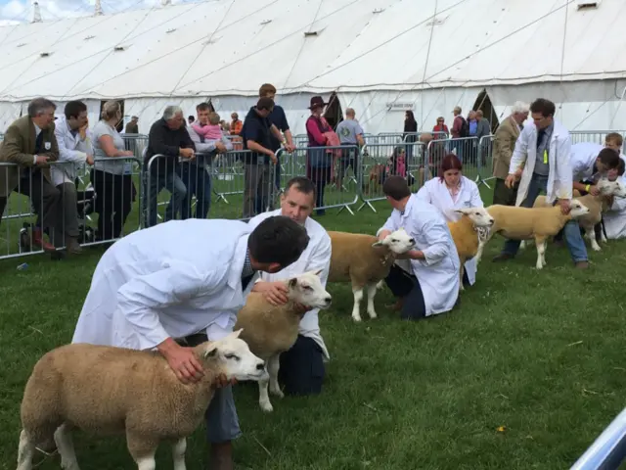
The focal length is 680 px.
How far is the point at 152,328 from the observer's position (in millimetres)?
2994

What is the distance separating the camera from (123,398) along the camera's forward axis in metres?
2.98

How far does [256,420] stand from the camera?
406cm

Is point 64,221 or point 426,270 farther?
point 64,221

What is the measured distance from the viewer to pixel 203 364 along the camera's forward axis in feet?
10.1

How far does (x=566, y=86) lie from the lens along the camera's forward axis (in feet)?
63.3

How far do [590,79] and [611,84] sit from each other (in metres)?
0.58

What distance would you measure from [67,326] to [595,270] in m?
5.75

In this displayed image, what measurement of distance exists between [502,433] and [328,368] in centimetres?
144

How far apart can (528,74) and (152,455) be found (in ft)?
62.4

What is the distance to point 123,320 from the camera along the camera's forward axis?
3322 millimetres

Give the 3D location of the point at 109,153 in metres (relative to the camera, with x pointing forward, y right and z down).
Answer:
(8.44, -2.55, -1.02)

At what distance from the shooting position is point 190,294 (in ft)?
9.96

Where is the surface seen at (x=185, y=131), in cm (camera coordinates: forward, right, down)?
(888, -168, -136)

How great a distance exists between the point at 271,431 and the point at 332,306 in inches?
108

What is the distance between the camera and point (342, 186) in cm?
1280

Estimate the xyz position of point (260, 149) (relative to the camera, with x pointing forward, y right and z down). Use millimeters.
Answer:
(9805, -760, -1243)

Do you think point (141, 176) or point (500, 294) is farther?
point (141, 176)

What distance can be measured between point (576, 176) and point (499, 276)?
2.71m

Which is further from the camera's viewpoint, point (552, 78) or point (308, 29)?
point (308, 29)

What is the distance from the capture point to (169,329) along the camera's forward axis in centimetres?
327

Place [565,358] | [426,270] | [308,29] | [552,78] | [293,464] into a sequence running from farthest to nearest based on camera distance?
[308,29] → [552,78] → [426,270] → [565,358] → [293,464]

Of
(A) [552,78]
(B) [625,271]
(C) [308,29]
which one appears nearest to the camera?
(B) [625,271]
